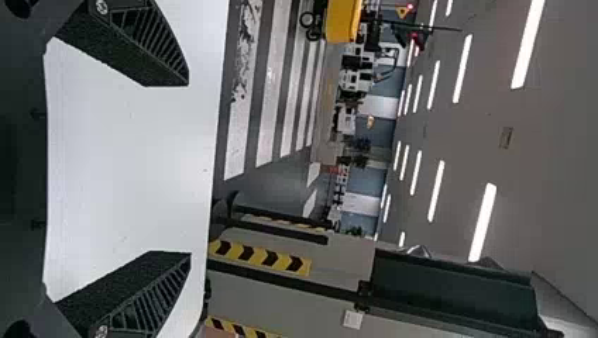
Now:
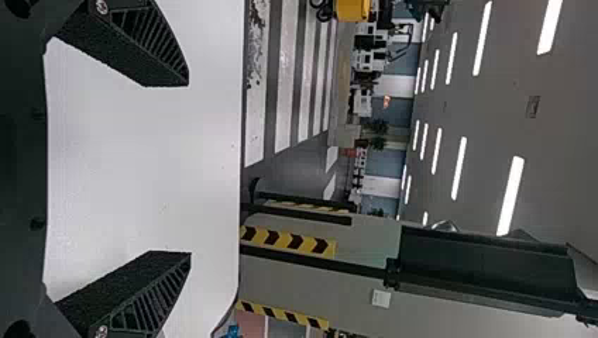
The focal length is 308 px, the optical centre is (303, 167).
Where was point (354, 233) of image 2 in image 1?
[329, 252]
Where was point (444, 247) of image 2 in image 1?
[416, 272]
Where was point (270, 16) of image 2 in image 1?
[259, 32]
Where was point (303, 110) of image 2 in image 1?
[287, 126]
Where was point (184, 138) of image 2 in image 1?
[152, 166]
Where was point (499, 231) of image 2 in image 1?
[471, 257]
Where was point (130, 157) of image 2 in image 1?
[91, 187]
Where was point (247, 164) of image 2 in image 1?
[227, 176]
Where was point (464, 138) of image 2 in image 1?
[442, 162]
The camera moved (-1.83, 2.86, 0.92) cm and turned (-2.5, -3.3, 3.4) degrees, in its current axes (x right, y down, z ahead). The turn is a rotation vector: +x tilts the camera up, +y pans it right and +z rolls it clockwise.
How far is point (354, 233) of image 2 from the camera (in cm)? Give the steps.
Same point in image 1: (329, 252)
Lens distortion: small
Corrected for the turn = (329, 252) rotated by (2.5, 3.3, -3.4) degrees = (351, 236)
Disparity in x = 351 - 354 = -3 px, too small to triangulate
Depth ≈ 251.1 cm
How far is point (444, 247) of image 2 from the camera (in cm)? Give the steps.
Same point in image 1: (416, 272)
Lens distortion: small
Corrected for the turn = (416, 272) rotated by (2.5, 3.3, -3.4) degrees = (441, 252)
Disparity in y = 252 - 247 = 5 px, too small to triangulate
Depth ≈ 141.8 cm
